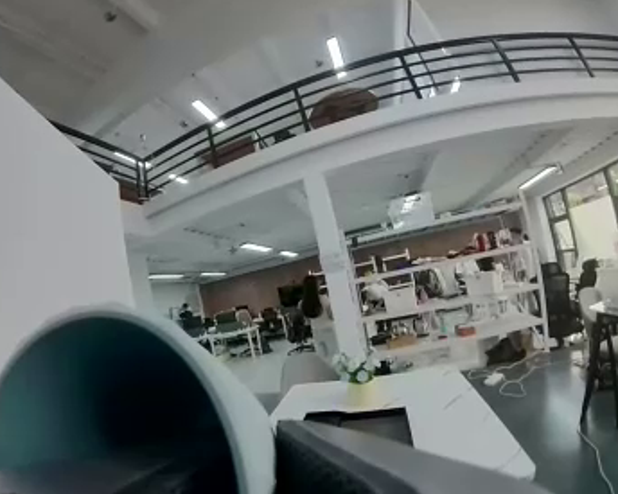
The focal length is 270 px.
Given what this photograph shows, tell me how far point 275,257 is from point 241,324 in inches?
82.57

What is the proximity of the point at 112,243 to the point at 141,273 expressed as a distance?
371.3 cm

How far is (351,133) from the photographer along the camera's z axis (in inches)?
109.80

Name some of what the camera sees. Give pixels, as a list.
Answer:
- white cup [135, 414]

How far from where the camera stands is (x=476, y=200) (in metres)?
5.651

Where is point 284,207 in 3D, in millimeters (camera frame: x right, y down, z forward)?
(-384, -646, 4359)

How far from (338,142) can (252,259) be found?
16.018 ft

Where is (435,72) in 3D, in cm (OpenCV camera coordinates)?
(151.9, -206.8, 286.7)

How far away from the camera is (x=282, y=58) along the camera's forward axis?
5077mm

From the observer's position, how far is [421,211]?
9.101ft

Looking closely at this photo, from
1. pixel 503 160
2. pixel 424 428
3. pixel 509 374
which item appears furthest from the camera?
pixel 503 160

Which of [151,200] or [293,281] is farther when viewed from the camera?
[293,281]

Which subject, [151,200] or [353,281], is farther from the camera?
[151,200]

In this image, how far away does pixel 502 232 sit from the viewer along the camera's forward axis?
2670mm

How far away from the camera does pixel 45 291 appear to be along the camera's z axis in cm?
80.8

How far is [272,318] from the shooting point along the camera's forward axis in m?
7.227

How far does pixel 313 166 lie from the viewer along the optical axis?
9.650ft

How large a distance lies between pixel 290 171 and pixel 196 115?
4225 millimetres
